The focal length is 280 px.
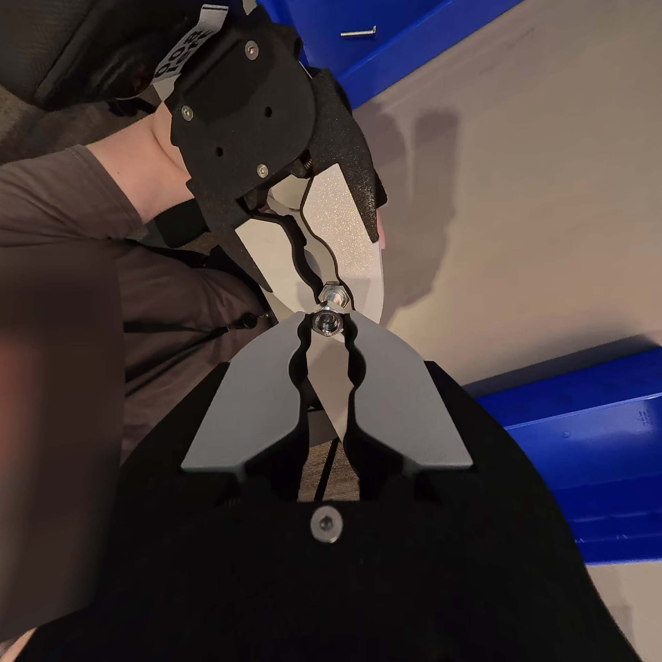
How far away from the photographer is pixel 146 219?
0.388 m

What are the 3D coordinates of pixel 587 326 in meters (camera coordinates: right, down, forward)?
(0.335, -0.007, 0.363)

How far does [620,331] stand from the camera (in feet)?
1.163

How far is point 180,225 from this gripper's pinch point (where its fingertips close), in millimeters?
593

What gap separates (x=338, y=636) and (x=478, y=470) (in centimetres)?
4.2

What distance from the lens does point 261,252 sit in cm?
15.6

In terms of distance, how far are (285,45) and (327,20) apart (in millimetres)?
353

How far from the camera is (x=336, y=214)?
13.8 cm

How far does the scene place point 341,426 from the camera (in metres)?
0.510

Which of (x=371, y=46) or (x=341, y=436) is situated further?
(x=341, y=436)

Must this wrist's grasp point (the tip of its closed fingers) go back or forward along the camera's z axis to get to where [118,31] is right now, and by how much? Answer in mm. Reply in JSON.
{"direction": "back", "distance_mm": 85}

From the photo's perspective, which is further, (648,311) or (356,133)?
(648,311)

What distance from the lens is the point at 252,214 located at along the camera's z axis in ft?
0.498

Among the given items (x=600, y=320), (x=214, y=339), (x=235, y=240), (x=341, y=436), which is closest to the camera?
(x=235, y=240)

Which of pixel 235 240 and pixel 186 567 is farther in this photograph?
pixel 235 240

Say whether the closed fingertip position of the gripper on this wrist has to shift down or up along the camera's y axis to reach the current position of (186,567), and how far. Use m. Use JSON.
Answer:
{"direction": "down", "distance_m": 0.045}

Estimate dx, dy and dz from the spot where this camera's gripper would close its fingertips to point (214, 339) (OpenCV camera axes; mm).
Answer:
(-199, 21, 331)

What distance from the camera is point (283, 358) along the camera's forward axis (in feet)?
0.318

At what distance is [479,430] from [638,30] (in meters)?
0.469

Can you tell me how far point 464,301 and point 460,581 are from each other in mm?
397

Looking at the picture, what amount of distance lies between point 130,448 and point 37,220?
285mm

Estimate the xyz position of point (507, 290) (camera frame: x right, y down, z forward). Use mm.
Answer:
(238, -54, 376)

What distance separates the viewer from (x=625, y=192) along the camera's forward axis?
0.315 meters

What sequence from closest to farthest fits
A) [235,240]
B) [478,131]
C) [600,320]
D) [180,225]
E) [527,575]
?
[527,575]
[235,240]
[478,131]
[600,320]
[180,225]

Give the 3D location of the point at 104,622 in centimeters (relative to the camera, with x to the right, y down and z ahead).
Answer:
(-3.2, 4.2, 4.0)

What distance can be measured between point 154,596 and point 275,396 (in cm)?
4.6

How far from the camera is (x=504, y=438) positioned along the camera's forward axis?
2.76 inches
